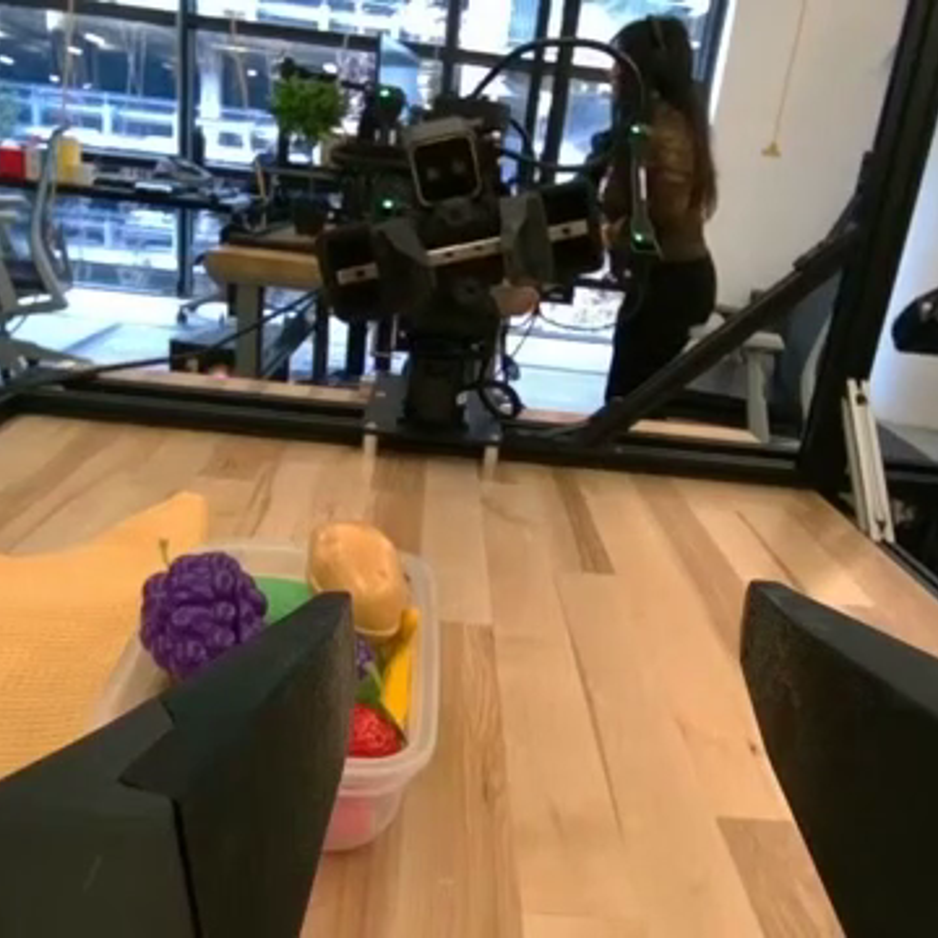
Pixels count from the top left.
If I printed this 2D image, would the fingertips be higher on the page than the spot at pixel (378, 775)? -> Yes
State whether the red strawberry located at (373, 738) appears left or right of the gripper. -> Left
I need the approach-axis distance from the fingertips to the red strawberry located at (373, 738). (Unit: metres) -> 0.154 metres
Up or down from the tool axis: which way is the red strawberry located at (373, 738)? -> Down
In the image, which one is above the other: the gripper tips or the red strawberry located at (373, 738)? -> The gripper tips
